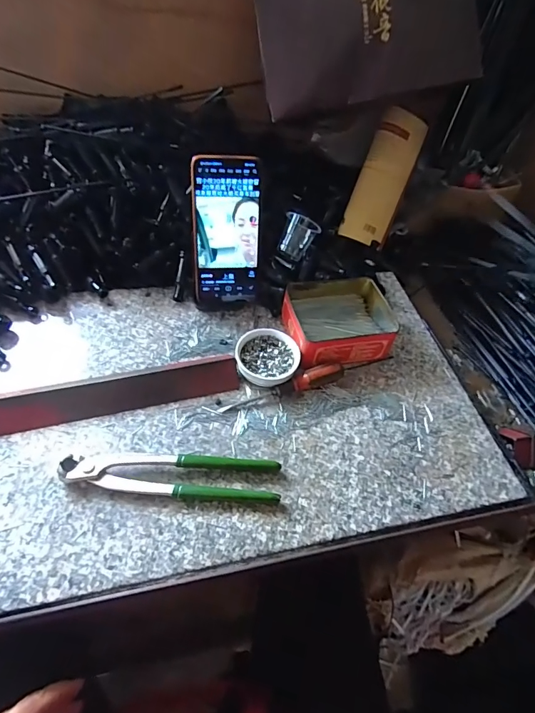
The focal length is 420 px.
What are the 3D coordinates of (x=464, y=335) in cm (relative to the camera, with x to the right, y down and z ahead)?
(28.1, -3.0, 59.8)

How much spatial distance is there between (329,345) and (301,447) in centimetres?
12.2

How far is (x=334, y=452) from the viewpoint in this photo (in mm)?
436

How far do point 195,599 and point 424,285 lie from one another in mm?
767

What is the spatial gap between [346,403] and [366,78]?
0.419m

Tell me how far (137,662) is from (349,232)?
891 millimetres

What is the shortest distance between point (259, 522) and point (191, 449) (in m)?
0.098

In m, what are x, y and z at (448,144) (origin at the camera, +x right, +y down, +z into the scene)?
(0.277, -0.325, 0.641)

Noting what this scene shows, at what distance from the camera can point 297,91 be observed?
53.9 cm

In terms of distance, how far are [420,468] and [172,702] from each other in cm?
75.2

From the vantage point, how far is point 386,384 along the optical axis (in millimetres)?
501

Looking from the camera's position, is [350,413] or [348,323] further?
[348,323]

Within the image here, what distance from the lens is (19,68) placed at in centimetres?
51.4

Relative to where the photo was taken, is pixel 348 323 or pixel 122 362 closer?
pixel 122 362

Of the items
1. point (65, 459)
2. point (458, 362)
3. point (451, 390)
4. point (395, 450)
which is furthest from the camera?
point (458, 362)

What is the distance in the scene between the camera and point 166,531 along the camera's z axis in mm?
368

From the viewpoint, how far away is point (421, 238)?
0.672 metres

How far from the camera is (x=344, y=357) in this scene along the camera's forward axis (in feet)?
1.641

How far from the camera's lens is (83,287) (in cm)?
54.5

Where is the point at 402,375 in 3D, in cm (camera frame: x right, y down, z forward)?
(16.6, 2.4, 51.2)

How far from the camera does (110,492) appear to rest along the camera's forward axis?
382 mm

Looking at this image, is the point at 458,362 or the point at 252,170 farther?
the point at 458,362

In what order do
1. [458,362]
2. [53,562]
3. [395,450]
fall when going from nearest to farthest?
[53,562] → [395,450] → [458,362]
